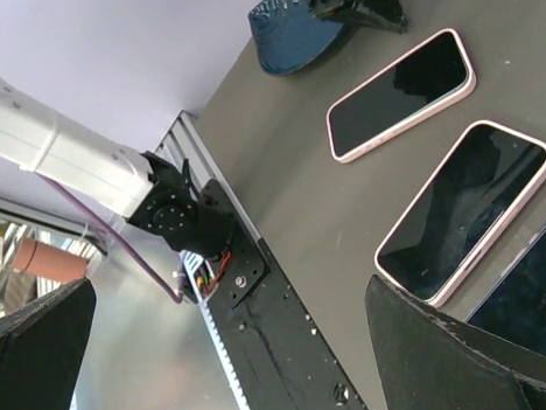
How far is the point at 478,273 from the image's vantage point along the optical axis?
0.357 m

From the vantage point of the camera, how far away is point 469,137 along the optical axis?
39.0 centimetres

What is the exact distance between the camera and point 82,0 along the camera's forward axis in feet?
2.101

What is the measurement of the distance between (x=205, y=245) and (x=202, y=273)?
0.232ft

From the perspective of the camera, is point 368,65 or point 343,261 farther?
point 368,65

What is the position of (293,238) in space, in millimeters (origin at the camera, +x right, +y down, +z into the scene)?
(22, 38, 511)

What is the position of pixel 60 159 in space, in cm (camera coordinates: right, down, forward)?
(-20.0, -4.3, 41.8)

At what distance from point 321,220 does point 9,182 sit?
565 millimetres

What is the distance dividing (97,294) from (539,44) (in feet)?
2.465

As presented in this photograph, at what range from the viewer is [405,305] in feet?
0.389

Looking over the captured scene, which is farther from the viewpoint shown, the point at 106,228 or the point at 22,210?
the point at 22,210

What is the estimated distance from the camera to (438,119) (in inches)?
16.91

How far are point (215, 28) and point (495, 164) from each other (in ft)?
1.708

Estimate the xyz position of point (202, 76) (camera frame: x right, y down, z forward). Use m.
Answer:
(-0.121, -0.218, 0.780)

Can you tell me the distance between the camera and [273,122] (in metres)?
0.608

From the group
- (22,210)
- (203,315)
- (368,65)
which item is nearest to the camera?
(368,65)

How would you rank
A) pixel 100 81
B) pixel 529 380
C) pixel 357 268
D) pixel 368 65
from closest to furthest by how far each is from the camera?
pixel 529 380 → pixel 357 268 → pixel 368 65 → pixel 100 81

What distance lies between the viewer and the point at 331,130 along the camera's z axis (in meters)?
0.508

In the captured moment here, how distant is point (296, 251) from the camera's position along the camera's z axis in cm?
50.0

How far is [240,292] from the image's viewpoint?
530 millimetres

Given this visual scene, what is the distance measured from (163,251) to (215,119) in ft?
0.727

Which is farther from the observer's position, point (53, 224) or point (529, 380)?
point (53, 224)

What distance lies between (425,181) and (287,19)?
0.332 metres
